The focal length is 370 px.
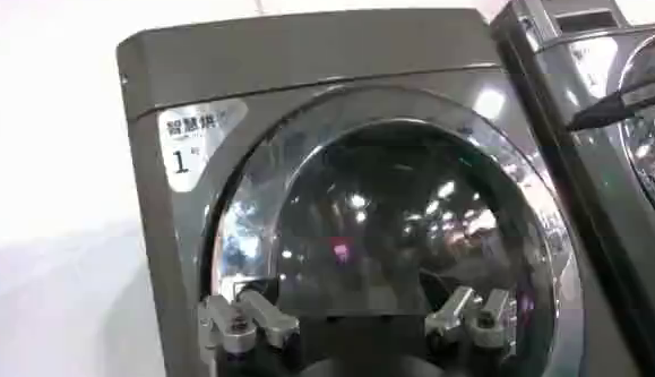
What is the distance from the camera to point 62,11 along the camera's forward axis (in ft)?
4.388

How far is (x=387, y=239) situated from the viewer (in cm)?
55.4

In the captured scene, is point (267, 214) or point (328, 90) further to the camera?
point (328, 90)

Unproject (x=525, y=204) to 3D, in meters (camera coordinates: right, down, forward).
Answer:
(0.302, 0.024, 0.559)

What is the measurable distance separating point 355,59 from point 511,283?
42.8cm

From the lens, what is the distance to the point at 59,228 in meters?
1.120

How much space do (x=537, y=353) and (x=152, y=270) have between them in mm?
533

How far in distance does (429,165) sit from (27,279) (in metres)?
1.150

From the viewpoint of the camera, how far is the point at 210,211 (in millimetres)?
486

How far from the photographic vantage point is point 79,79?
1.277m

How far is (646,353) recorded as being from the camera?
62.1 centimetres

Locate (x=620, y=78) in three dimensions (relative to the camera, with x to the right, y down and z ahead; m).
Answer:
(0.607, -0.227, 0.756)

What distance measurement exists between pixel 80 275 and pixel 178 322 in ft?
2.778

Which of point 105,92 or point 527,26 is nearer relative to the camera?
point 527,26

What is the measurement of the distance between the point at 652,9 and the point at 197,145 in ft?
3.367

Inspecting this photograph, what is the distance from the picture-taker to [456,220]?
0.576 meters

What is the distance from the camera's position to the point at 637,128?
73.4 centimetres

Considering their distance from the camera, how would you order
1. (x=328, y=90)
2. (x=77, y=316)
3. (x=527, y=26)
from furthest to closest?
1. (x=77, y=316)
2. (x=527, y=26)
3. (x=328, y=90)

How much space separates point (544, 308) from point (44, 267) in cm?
125.6

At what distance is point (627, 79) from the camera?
76.0 centimetres

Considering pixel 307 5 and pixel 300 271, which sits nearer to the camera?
pixel 300 271

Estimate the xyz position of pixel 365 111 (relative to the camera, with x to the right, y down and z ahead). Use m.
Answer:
(0.056, -0.110, 0.539)

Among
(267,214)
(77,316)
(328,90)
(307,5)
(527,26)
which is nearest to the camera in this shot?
(267,214)
